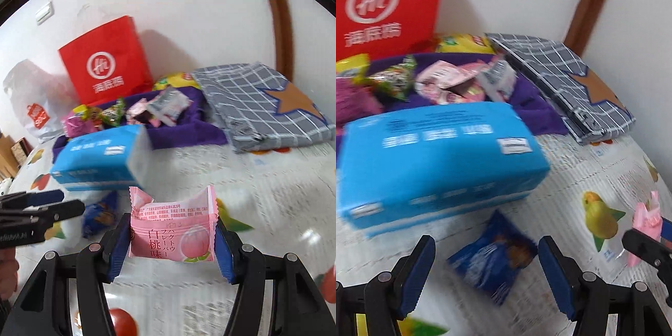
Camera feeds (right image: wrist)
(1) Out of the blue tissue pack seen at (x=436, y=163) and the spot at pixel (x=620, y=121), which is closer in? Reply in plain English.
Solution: It's the blue tissue pack seen at (x=436, y=163).
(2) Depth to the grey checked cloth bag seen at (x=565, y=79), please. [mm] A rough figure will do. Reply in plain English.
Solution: The grey checked cloth bag seen at (x=565, y=79) sits about 387mm away.
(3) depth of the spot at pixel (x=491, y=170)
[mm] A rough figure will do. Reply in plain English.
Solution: Close to 127mm.
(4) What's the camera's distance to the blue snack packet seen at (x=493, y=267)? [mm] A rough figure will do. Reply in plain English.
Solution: It's about 127mm away.
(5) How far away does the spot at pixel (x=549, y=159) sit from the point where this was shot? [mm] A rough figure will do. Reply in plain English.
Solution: About 239mm from the camera.
